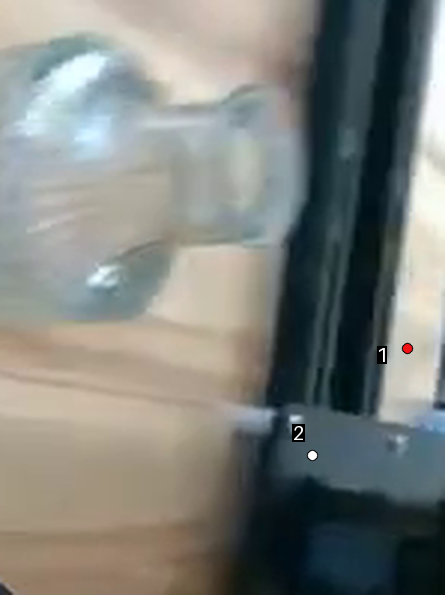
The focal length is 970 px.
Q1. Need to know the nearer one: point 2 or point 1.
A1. point 2

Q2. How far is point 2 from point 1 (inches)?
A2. about 5.9 inches

